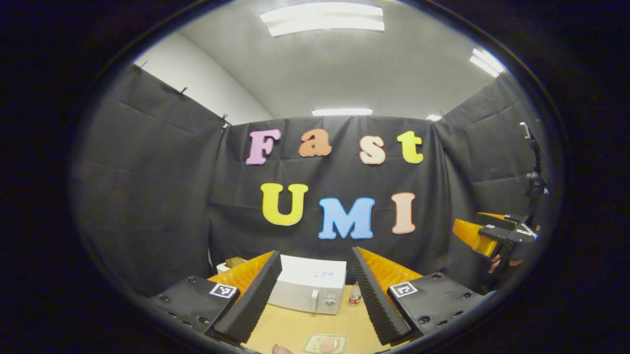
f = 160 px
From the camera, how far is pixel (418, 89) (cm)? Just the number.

176.2

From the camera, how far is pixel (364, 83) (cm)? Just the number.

212.6

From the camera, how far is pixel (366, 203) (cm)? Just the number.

101.5

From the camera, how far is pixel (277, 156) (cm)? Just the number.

121.0

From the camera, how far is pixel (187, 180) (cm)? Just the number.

92.0

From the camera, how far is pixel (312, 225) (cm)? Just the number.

104.5

